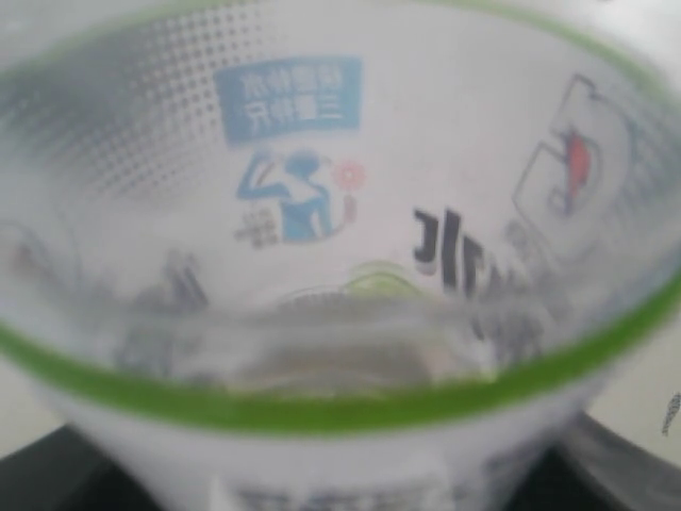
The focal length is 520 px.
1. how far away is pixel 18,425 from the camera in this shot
22.3cm
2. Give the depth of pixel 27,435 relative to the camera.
21.9cm
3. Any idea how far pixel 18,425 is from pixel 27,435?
0.7cm
